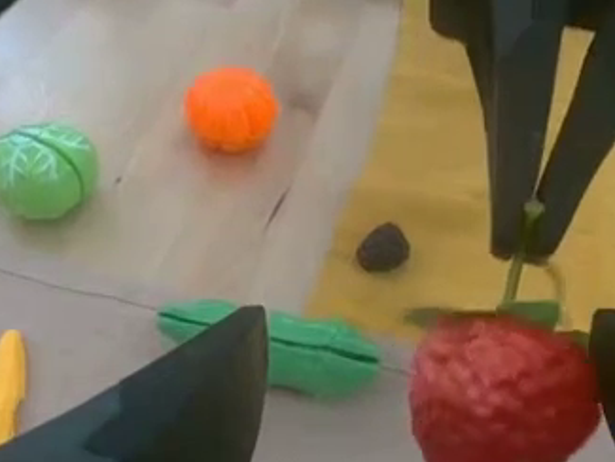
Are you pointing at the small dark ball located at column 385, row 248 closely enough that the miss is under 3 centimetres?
no

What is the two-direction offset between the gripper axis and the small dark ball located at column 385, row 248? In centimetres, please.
0.3 centimetres to the right, 5.7 centimetres down

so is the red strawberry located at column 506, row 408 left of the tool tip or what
no

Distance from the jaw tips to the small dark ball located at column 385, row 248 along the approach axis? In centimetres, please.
roughly 19.7 centimetres

